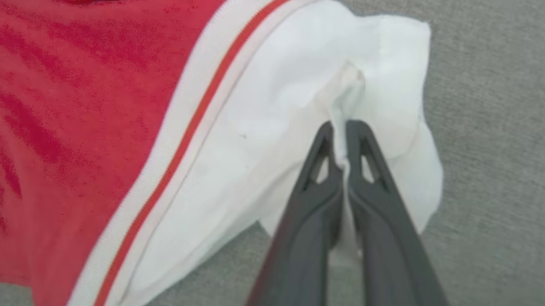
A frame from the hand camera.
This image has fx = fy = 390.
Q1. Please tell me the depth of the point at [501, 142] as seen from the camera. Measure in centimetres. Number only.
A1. 15.6

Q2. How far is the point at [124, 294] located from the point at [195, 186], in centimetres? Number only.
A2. 4.7

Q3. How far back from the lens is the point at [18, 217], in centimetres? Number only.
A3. 17.3

